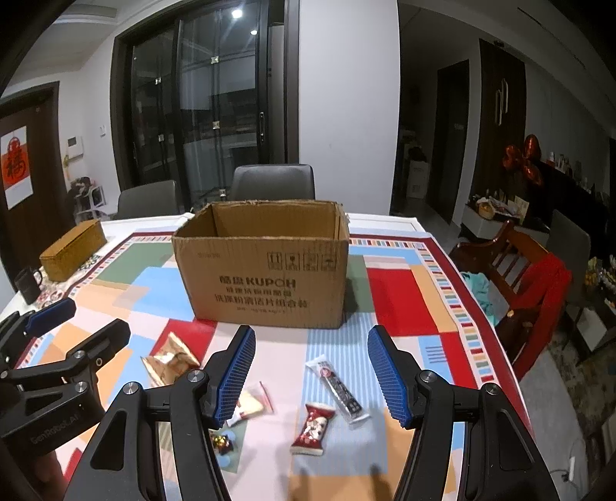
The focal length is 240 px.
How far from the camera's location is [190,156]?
146.1cm

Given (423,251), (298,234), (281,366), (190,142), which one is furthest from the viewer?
(190,142)

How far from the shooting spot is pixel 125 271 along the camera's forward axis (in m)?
0.471

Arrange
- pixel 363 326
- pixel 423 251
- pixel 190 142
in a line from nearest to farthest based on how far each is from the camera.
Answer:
pixel 363 326
pixel 423 251
pixel 190 142

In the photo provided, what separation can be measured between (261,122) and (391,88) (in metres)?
0.826

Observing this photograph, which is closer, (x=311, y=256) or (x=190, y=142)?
(x=311, y=256)

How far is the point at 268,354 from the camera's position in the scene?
0.309 meters

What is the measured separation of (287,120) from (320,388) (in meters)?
1.406

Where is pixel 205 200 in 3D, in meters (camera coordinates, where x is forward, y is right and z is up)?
(1.665, -0.820, 0.503)

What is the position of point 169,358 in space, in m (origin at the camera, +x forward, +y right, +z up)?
(0.247, -0.182, -0.119)

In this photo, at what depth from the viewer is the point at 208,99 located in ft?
3.988

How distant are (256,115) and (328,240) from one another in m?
1.431

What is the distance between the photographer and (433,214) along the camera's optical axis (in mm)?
2807

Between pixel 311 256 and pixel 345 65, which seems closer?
pixel 311 256

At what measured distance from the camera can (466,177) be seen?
2058 mm

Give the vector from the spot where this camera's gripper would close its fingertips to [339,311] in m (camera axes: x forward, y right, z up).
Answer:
(0.193, 0.037, -0.026)

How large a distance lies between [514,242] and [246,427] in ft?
2.878

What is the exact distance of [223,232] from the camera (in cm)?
42.0

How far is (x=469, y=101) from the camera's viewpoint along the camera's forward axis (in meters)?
1.695

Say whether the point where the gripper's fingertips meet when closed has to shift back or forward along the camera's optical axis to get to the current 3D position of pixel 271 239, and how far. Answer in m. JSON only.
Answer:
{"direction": "forward", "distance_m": 0.135}

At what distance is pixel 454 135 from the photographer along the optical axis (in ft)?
7.369

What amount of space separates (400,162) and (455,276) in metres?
3.267

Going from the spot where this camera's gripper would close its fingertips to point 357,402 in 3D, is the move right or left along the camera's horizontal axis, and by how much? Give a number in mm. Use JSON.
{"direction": "right", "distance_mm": 52}

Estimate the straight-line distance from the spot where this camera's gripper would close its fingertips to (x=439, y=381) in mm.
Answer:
75

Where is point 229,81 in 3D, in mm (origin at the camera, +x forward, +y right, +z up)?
(1143, -539, 1210)

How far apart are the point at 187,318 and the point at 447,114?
3.566 metres

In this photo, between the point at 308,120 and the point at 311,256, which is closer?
the point at 311,256
